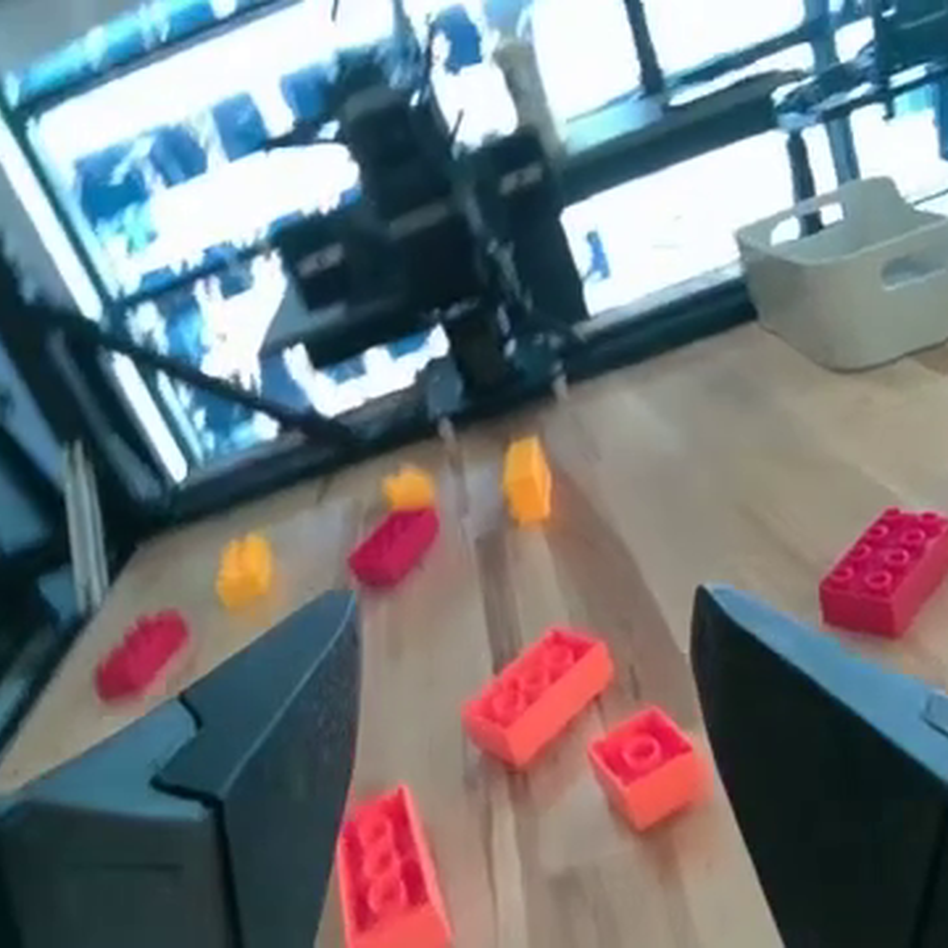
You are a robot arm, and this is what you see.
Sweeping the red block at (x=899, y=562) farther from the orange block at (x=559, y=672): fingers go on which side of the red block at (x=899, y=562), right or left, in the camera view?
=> Left.
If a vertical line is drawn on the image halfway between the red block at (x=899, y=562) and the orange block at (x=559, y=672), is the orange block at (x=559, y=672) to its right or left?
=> Left.
